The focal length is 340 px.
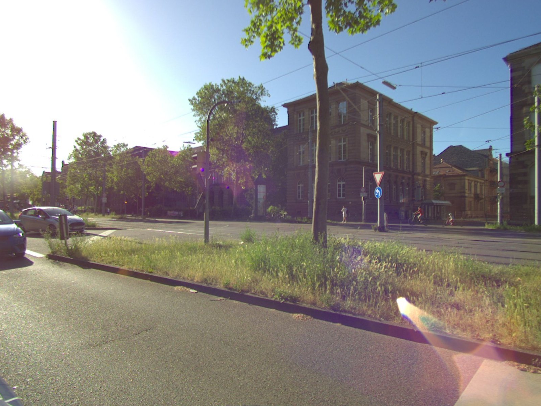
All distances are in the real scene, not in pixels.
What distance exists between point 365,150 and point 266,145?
13274 mm

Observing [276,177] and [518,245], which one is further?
[276,177]

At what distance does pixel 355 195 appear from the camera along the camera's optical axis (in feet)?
136

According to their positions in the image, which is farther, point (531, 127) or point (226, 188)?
point (226, 188)

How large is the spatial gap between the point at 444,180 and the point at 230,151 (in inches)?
2289

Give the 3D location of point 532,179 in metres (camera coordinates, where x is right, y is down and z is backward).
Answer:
(23.13, -2.03, -31.19)

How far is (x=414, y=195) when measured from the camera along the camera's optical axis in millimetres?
47142

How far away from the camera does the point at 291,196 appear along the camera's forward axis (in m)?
48.6

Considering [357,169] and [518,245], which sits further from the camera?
[357,169]

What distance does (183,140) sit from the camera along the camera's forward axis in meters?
38.1

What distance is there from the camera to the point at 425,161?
57.8 metres

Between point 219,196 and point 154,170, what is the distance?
2720 centimetres

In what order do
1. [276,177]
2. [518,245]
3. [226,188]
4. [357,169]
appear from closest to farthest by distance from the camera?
[518,245], [357,169], [276,177], [226,188]

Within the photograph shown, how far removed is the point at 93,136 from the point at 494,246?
50.6 meters

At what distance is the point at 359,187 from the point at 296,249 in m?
36.8

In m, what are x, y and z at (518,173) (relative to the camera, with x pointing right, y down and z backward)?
(22.20, -2.61, -31.58)

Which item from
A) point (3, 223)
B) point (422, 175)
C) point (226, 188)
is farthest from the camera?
point (226, 188)

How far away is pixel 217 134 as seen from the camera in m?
39.5

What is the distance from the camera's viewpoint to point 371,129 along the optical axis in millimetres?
44850

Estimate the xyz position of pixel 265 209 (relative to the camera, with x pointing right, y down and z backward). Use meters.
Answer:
(-0.63, 0.72, -38.52)

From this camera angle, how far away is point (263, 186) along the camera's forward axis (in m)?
38.4

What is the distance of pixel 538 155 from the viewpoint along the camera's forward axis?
30613 mm

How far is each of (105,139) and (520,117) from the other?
4998 centimetres
